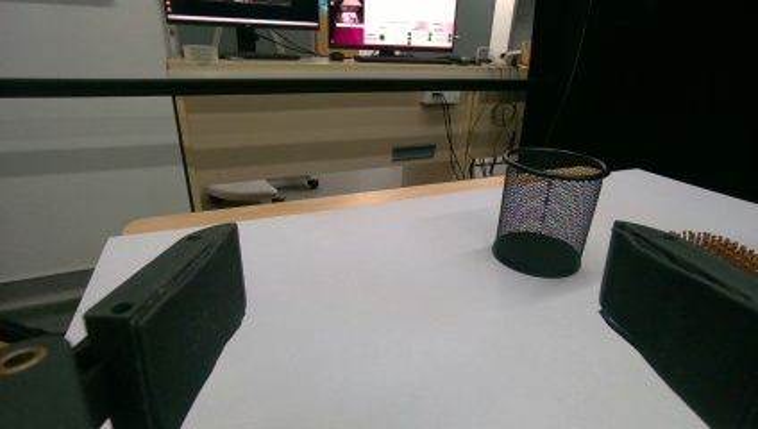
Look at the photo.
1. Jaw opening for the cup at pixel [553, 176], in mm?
approx. 75 mm
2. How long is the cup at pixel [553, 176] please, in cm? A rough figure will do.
approx. 12 cm
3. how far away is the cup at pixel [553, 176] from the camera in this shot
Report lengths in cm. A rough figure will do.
approx. 31 cm
